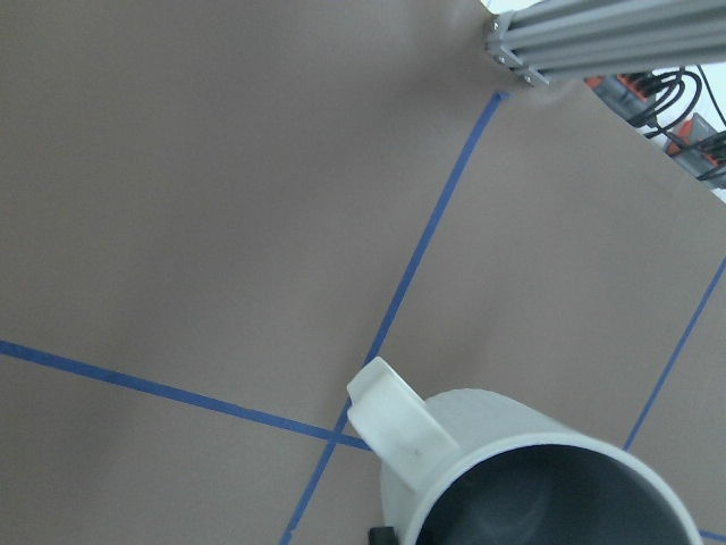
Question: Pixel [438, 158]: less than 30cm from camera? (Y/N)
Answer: N.

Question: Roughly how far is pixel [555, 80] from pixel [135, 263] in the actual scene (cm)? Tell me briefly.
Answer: Roughly 37.7cm in a straight line.

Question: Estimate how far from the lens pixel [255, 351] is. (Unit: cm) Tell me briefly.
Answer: 45.2cm.

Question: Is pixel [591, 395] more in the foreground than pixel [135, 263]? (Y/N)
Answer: N.

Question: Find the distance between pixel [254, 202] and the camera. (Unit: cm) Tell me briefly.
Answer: Roughly 42.1cm.

